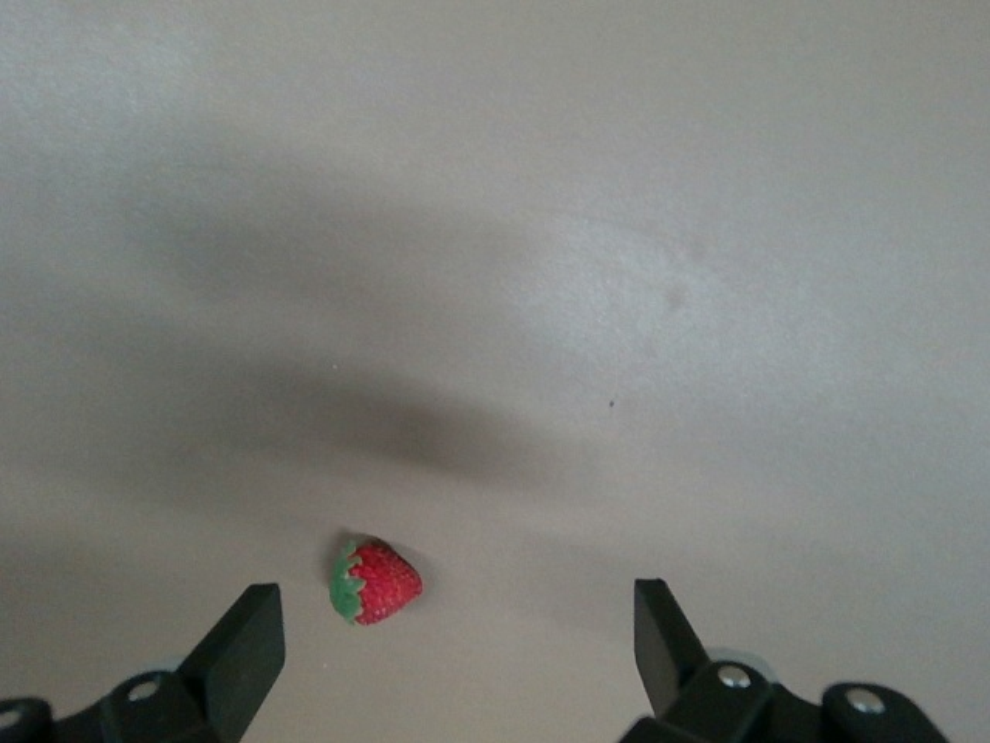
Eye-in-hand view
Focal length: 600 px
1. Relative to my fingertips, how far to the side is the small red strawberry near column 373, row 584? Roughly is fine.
4 cm left
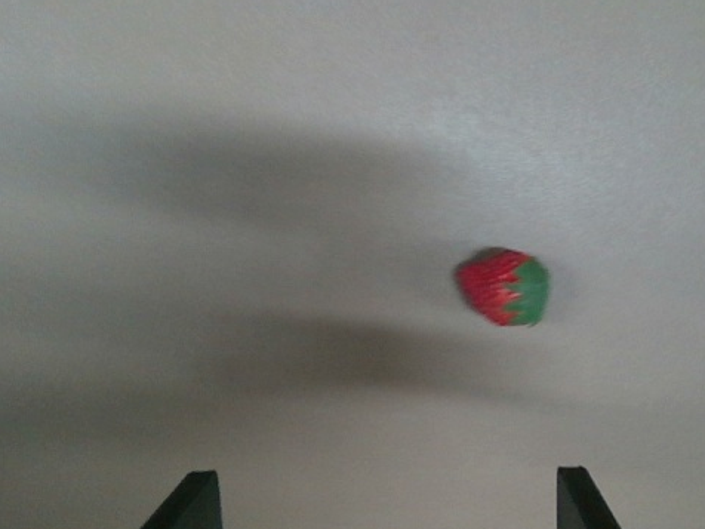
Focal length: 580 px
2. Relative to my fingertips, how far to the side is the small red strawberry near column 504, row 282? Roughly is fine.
4 cm right
